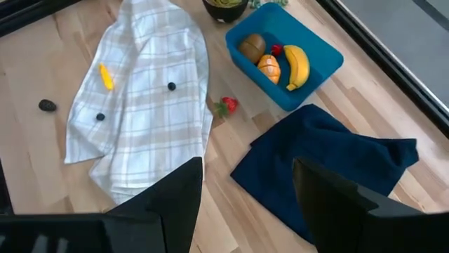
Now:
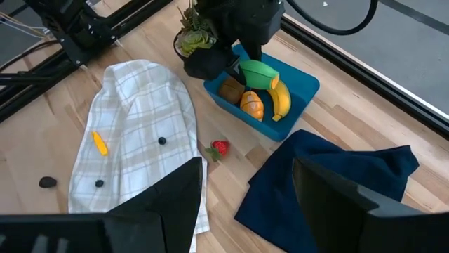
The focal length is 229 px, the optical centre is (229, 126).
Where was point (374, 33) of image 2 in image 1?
[398, 32]
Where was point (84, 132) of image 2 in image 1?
[91, 63]
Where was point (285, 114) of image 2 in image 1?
[301, 85]
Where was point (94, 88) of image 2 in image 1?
[107, 20]
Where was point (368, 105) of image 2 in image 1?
[384, 94]
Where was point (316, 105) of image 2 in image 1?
[333, 83]
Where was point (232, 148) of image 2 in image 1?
[240, 108]
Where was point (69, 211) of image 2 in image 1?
[67, 139]
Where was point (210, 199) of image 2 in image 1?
[209, 154]
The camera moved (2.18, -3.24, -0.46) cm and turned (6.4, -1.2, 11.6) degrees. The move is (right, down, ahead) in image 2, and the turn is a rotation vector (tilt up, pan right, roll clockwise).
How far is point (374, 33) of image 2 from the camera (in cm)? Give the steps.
Match in image 1: (398, 32)
Lens distortion: small
With the camera's turn undone = (398, 32) rotated by (-6.4, 1.2, -11.6) degrees = (378, 28)
Disparity in y = 28 − 33 = -5 px, too small to triangulate
Depth by eye ≈ 152.1 cm
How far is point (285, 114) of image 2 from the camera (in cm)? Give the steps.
Match in image 1: (301, 85)
Lens distortion: small
With the camera's turn undone = (301, 85) rotated by (-6.4, 1.2, -11.6) degrees = (298, 97)
Disparity in y = 97 − 114 = -17 px
Pixels from centre = 97 − 126 = -29 px
Depth = (focal length × move down − pixels from centre × move ahead) ÷ disparity = (229 × (-3.24) − (-29) × (-0.46)) ÷ (-17) = (-741.96 − 13.34) ÷ (-17) = -755.3 ÷ (-17) = 44.4 cm
